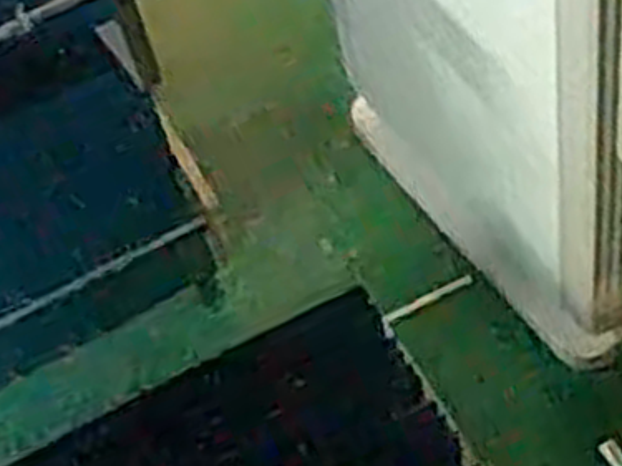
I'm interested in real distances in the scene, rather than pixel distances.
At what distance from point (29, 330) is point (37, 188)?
0.189 meters

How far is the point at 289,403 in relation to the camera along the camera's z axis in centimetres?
136.7

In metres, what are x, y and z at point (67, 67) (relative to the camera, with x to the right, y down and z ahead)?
(-0.283, -0.196, 1.525)

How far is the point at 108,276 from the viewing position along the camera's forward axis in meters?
1.667

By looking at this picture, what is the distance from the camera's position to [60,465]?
4.479 ft

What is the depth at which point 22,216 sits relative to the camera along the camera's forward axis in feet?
5.227

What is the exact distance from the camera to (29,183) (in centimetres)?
157.8

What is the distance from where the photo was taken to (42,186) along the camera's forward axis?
1586mm

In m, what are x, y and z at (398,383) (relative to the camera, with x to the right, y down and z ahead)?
(0.093, 0.155, 1.352)

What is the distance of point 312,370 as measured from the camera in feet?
4.529

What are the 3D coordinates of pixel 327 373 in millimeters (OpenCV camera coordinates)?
(20, 146, 1376)

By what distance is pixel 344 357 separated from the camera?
1378 millimetres

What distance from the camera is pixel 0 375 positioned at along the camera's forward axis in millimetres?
1694
